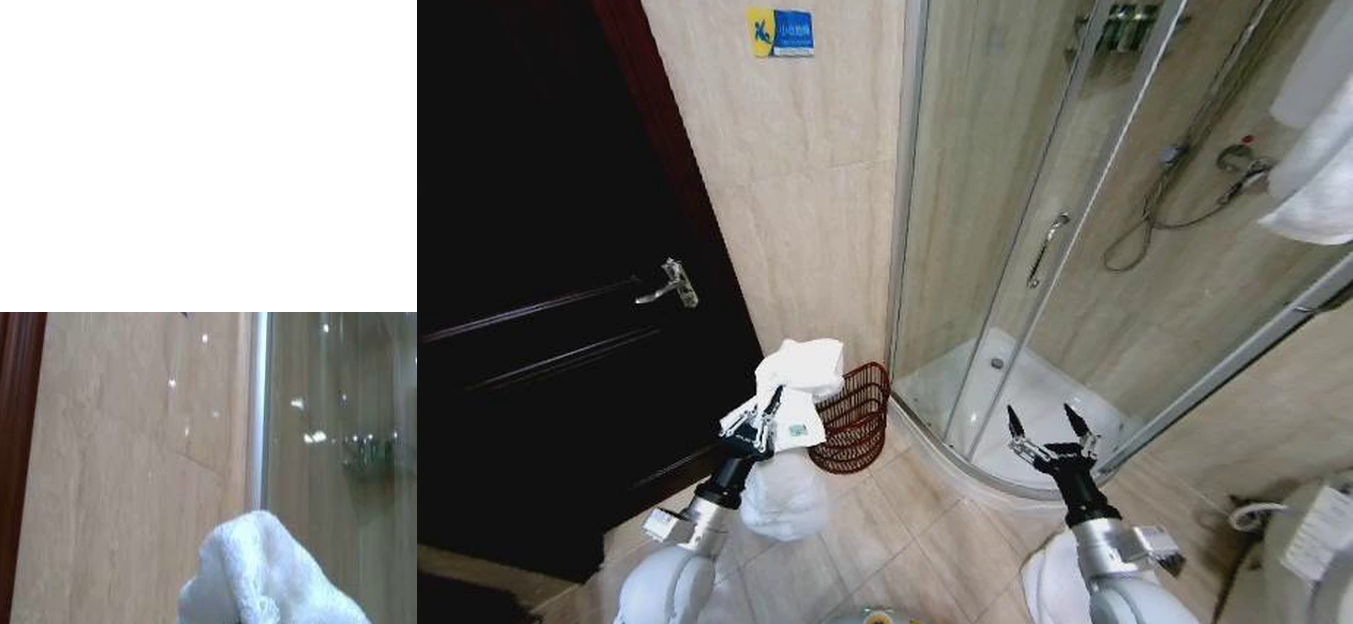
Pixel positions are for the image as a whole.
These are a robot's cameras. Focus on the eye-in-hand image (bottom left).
Ranking pixel (156, 454) and the cloth at (262, 586) by distance from the camera, which comes out farther? Answer in a sentence.
=> When pixel (156, 454) and the cloth at (262, 586) are compared by camera distance, the farther is pixel (156, 454).
Ranking pixel (125, 588) and pixel (215, 396) by distance from the camera, which comes out farther? Answer in a sentence.
=> When pixel (125, 588) and pixel (215, 396) are compared by camera distance, the farther is pixel (215, 396).
Ranking pixel (19, 580) and pixel (135, 597) by distance from the camera, which comes out farther? Answer in a sentence.
=> When pixel (19, 580) and pixel (135, 597) are compared by camera distance, the farther is pixel (135, 597).
Ranking pixel (240, 590) and pixel (11, 327) by distance from the camera, which comes out farther? Answer in a sentence.
=> When pixel (240, 590) and pixel (11, 327) are compared by camera distance, the farther is pixel (11, 327).
